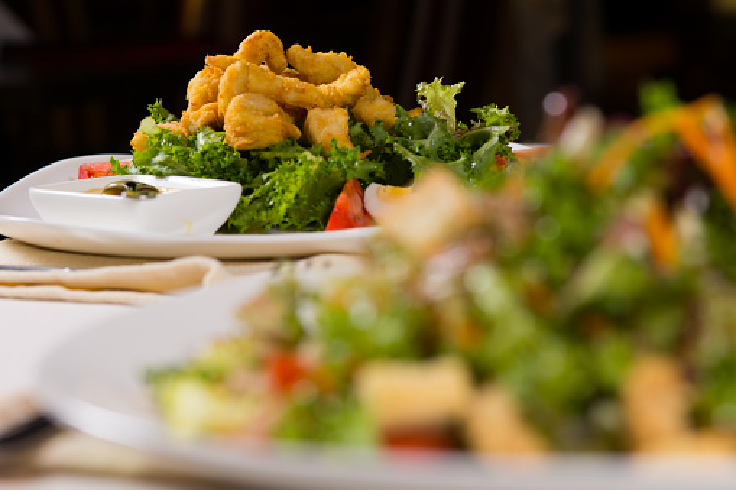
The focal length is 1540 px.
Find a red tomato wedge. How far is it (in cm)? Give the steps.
Pixel: (349, 208)
Opposite edges: (343, 229), (357, 181)
Size in pixels = √((357 - 343)² + (229 - 181)²) = 50 px
Real size ≈ 2.1 cm
Distance = focal length · real size / size in pixels = 1540 · 2.1 / 50 = 64.7 cm
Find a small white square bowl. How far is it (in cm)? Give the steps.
Pixel: (139, 213)
Opposite edges: (31, 201), (234, 205)
Size in pixels = √((234 - 31)² + (205 - 201)²) = 203 px
Real size ≈ 8.4 cm
Distance = focal length · real size / size in pixels = 1540 · 8.4 / 203 = 63.7 cm
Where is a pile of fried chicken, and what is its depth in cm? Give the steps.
Pixel: (281, 97)
Opposite edges: (133, 138), (388, 97)
Size in pixels = √((388 - 133)² + (138 - 97)²) = 258 px
Real size ≈ 11.9 cm
Distance = focal length · real size / size in pixels = 1540 · 11.9 / 258 = 71.0 cm
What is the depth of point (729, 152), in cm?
41.5
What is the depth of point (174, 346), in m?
0.449
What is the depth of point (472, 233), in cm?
41.4
